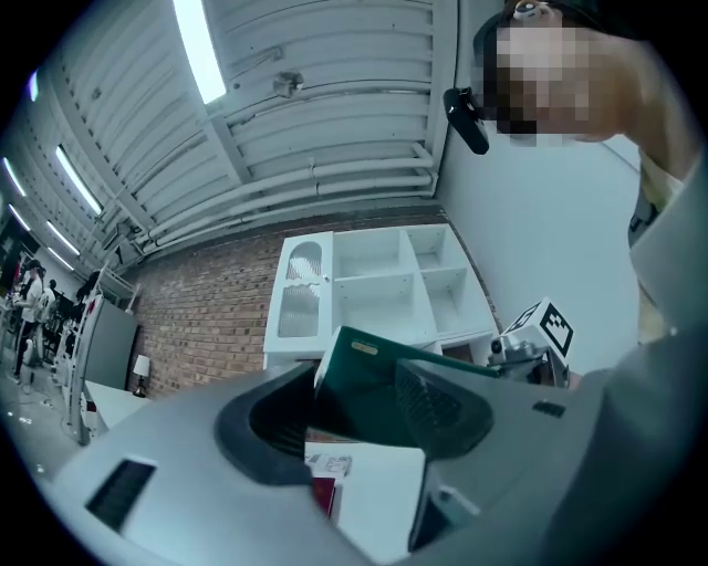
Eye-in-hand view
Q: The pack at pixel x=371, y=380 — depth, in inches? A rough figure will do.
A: 4 inches
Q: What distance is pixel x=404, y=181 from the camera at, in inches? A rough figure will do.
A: 49 inches
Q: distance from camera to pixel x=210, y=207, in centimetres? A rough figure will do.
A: 127 centimetres
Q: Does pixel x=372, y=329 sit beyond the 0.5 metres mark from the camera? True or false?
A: true
